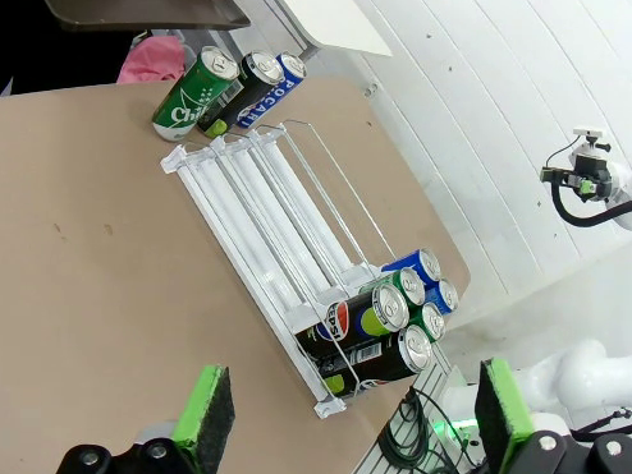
Give the depth of the spot at pixel [393, 41] relative to the camera. (in mm) A rough figure will do. 1760
From where this photo was taken, how far away is the spot at pixel [101, 401]? (in mm) A rough figure will do. 368
What is the distance between the spot at pixel [465, 152] and the spot at pixel [393, 41], measured point to point? (in mm) A rough figure will do. 535
Say which is nearer to the lens: the spot at pixel [573, 101] or the spot at pixel [312, 242]. spot at pixel [312, 242]
How much distance separates the camera from the spot at pixel [81, 466]? (in mm) A rough figure will do. 87
what is distance of the spot at pixel [465, 152] to the camera
(in mm) A rough figure will do. 1771
From the camera, how far is the spot at pixel [317, 47]? (in mm) A rough figure will do. 1127
How far off is the spot at pixel [573, 101] from the spot at pixel [101, 401]? (in mm) A rough figure will do. 1718
